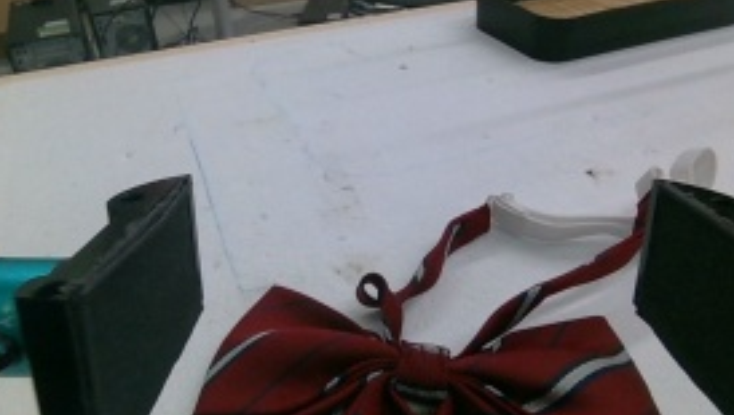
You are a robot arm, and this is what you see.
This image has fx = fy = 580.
From the lens, the bow at column 424, row 405 is about 16.8cm away.
Comparing the spot at pixel column 671, row 368 with the spot at pixel column 20, row 78, the object at greater depth is the spot at pixel column 20, row 78.
The distance from the camera to the spot at pixel column 221, row 394 is 17.2cm.
Looking through the camera, the spot at pixel column 424, row 352 is about 17.1cm away.
The 3D distance between the bow at column 424, row 405 and the spot at pixel column 424, row 352 comes to 1.5cm.
